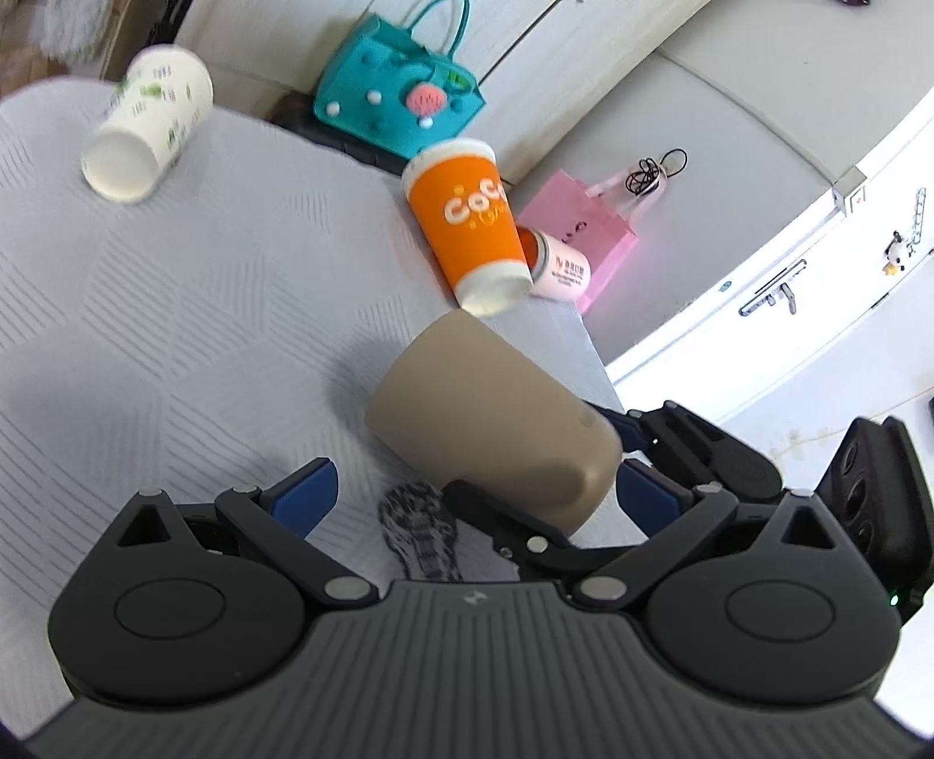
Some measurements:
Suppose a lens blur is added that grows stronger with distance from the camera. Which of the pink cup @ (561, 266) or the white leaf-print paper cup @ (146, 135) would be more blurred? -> the pink cup
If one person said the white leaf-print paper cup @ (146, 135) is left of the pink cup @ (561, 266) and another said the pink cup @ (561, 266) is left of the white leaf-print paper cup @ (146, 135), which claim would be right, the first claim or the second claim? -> the first claim
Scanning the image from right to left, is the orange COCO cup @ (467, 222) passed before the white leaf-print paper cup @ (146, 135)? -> yes
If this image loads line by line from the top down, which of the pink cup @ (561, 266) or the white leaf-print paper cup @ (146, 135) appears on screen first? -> the white leaf-print paper cup
